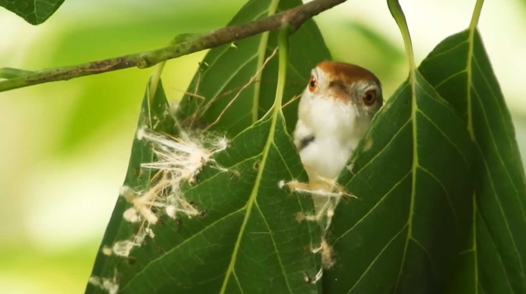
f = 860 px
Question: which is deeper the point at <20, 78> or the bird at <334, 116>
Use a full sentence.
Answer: Of the point at <20, 78> and the bird at <334, 116>, the one farther from the camera is the bird at <334, 116>.

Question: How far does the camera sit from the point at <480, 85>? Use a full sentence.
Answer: The camera is separated from the point at <480, 85> by 19.3 cm.

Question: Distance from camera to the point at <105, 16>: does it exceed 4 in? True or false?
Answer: True.

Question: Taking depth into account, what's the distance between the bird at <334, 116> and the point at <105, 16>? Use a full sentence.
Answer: Between the bird at <334, 116> and the point at <105, 16>, the distance is 9.5 cm.

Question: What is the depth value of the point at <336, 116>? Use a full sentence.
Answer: From the lens, the point at <336, 116> is about 21.7 cm away.

